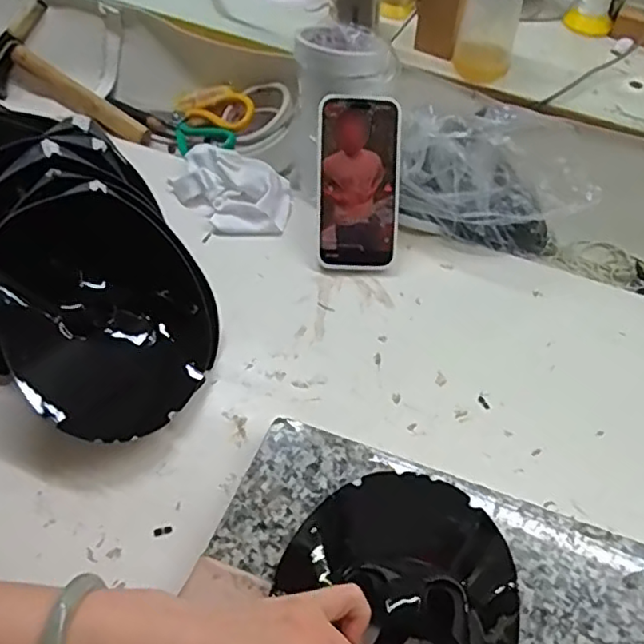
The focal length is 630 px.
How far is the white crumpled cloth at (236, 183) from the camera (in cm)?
68.4
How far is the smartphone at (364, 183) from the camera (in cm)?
63.0
